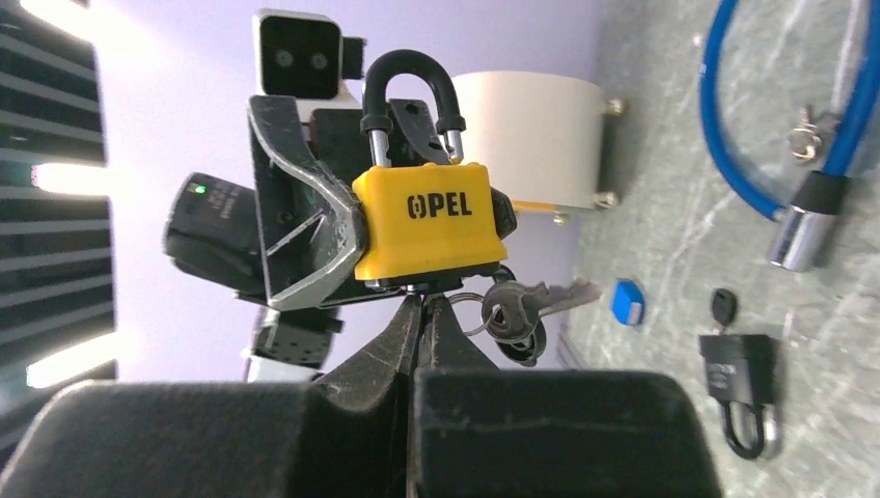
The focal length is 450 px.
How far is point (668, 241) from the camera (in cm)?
47.3
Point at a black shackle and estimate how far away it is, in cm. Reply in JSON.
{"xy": [405, 61], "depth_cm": 15.1}
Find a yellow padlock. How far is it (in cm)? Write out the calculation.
Pixel: (425, 201)
Edges: (389, 52), (433, 277)
Span in the image = √((433 − 389)² + (277 − 52)²) = 229 px
True span ≈ 7.7 cm
Depth = focal length × true span ÷ span in the image = 450 × 7.7 ÷ 229 = 15.1 cm
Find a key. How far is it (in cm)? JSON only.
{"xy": [523, 303], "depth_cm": 15.3}
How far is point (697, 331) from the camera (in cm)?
41.0
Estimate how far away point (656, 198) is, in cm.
50.8
